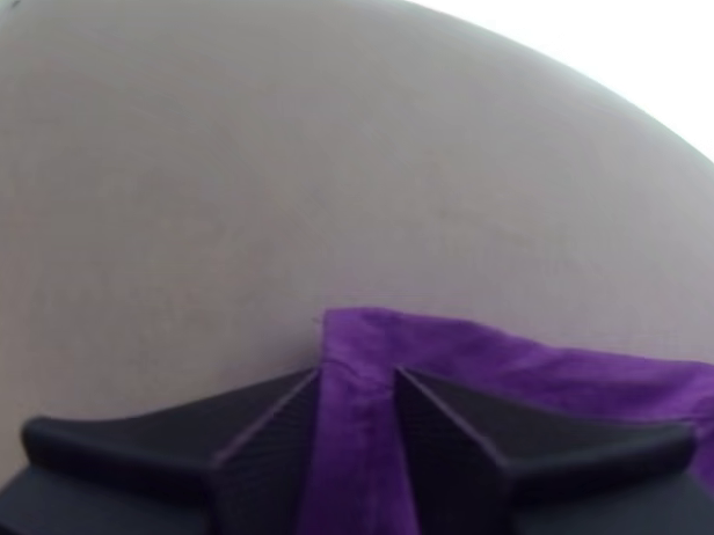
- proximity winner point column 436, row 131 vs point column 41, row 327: Point column 41, row 327.
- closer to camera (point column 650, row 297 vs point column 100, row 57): Point column 100, row 57.
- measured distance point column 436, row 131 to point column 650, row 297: 179 mm.
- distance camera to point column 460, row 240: 175 mm.
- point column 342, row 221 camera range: 161 mm.
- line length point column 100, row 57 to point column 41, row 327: 128 mm.
